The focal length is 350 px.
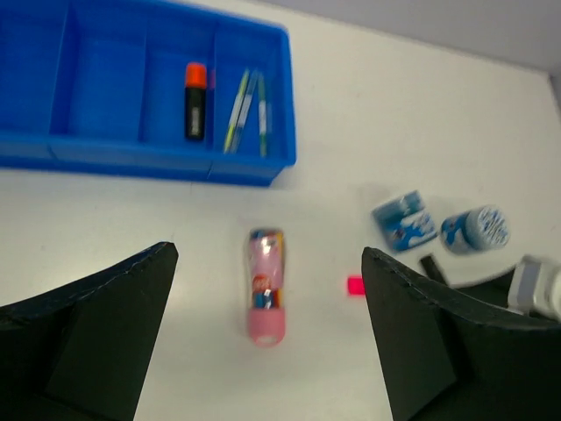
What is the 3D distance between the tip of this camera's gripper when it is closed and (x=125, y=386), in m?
0.07

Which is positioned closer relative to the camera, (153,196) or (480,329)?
(480,329)

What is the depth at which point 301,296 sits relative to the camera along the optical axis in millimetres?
443

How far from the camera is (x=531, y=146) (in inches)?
27.27

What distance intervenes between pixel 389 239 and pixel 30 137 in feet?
1.44

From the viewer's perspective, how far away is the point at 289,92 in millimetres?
421

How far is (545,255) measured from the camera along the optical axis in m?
0.62

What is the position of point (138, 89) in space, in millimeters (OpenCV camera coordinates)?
(-183, -160, 438)

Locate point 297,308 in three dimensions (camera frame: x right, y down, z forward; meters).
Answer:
(0.022, 0.120, 0.436)

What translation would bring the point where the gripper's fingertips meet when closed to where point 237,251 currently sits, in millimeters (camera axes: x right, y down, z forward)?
(-47, 30, 281)

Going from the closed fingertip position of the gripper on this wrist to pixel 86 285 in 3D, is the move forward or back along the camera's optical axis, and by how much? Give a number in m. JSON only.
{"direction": "back", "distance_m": 0.055}

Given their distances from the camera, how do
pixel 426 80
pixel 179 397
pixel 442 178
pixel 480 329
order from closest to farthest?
pixel 480 329
pixel 179 397
pixel 442 178
pixel 426 80

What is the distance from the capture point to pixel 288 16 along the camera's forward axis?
56.6 cm

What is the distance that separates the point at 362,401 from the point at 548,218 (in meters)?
0.51

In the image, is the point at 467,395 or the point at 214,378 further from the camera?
the point at 214,378

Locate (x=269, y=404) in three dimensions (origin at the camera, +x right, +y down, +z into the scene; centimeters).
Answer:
(-1.3, 22.0, 39.5)

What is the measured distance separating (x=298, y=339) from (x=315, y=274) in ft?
0.28

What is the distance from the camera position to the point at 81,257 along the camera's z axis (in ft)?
1.22

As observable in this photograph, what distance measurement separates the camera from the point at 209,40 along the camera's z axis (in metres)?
0.45

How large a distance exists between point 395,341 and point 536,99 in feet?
2.88

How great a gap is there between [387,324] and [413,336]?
0.071 feet

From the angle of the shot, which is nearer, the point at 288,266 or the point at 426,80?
the point at 288,266

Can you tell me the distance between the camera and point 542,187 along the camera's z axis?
0.67m

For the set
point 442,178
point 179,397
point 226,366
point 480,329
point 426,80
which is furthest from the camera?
point 426,80

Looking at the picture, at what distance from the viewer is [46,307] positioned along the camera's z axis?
0.08 meters

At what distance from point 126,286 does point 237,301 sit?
1.050ft

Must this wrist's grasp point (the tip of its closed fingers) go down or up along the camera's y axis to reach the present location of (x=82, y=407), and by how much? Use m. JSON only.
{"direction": "down", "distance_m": 0.031}
